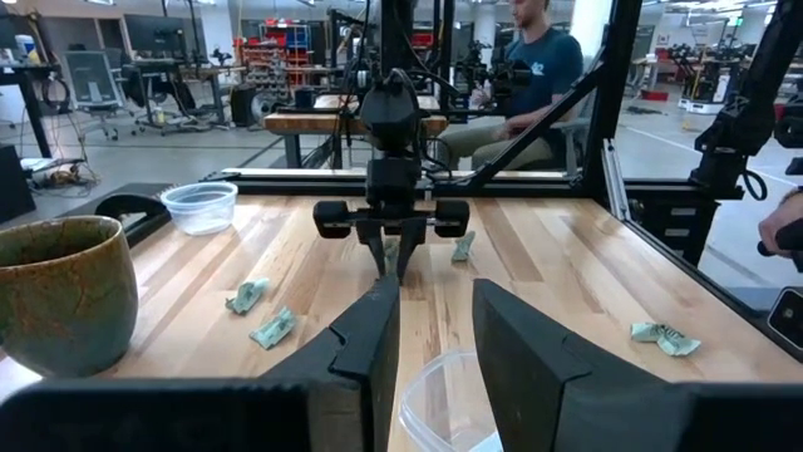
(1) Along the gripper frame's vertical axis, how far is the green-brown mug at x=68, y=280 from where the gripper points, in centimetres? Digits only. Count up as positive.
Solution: -7.6
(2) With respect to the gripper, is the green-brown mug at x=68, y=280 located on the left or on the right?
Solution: left
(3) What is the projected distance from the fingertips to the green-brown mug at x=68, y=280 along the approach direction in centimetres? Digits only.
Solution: 15.8
